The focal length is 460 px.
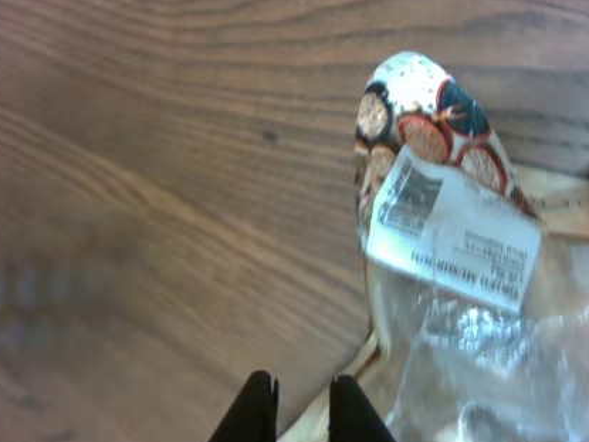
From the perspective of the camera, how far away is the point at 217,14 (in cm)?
22.4

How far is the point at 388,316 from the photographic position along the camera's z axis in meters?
0.18

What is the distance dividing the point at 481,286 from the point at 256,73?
0.14 metres

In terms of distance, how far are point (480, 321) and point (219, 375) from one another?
5.20 inches

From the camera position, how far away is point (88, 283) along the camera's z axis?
0.27 m

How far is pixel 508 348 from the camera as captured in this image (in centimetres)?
16.1

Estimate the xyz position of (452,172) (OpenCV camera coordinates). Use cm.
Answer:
(4.9, -1.5, 14.1)

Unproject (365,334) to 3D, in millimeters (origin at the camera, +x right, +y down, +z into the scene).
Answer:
(31, 49, 197)

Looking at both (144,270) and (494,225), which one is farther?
(144,270)

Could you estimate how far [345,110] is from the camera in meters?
0.20

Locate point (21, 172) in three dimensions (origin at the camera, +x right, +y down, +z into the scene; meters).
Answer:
(-0.167, -0.030, 0.291)

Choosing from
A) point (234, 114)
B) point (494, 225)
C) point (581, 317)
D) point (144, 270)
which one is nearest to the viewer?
point (494, 225)

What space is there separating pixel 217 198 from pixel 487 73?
13.1 centimetres

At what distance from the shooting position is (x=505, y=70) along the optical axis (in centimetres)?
16.9

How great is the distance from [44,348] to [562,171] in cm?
29.7

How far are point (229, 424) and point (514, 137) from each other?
0.15m

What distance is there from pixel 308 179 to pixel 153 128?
93 millimetres

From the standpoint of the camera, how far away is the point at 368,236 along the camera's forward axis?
0.14 meters

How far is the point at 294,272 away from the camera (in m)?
0.21

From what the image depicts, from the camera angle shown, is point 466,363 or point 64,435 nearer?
point 466,363

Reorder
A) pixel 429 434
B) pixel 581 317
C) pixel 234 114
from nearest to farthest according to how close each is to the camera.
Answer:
pixel 581 317, pixel 429 434, pixel 234 114

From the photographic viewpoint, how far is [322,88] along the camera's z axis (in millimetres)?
201

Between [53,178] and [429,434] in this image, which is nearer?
[429,434]
